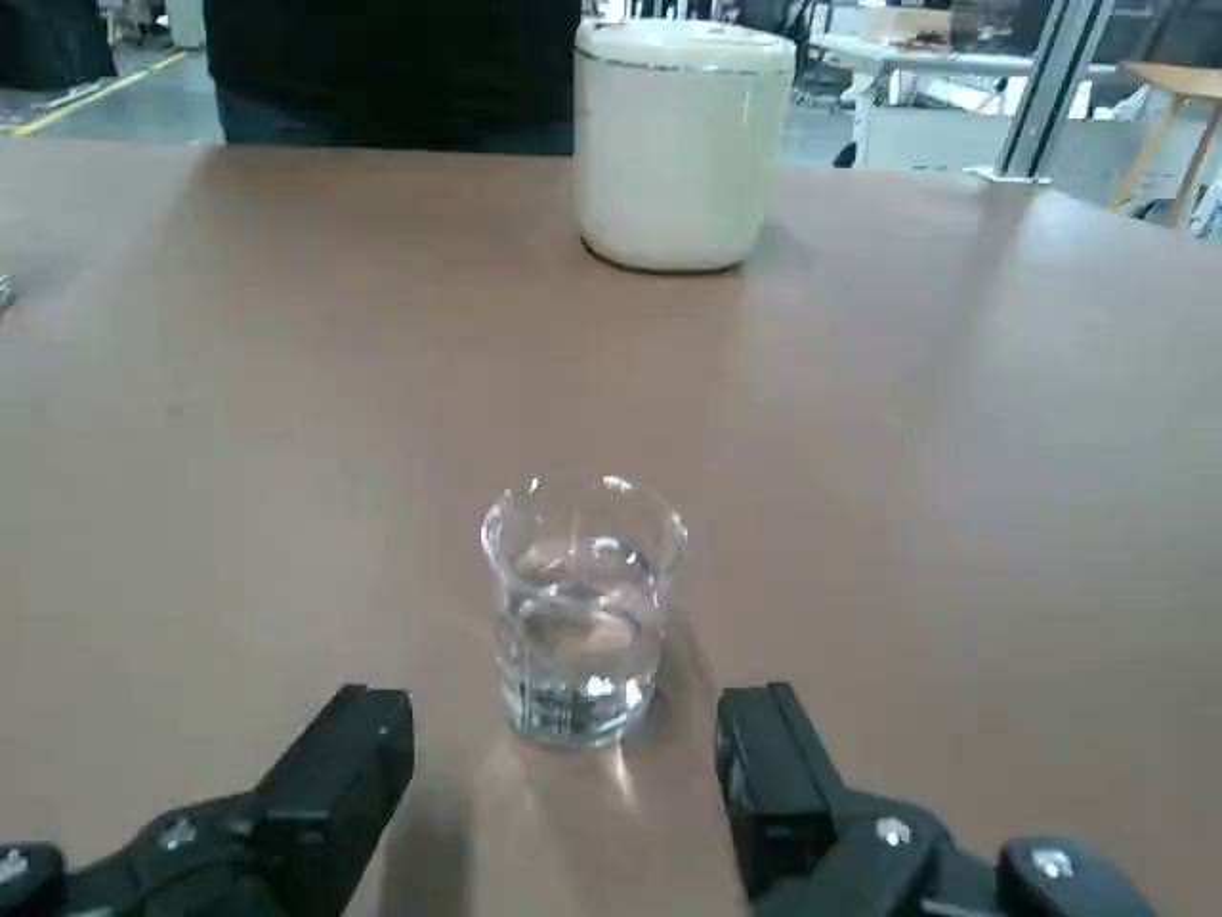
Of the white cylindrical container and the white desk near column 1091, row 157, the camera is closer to the white cylindrical container.
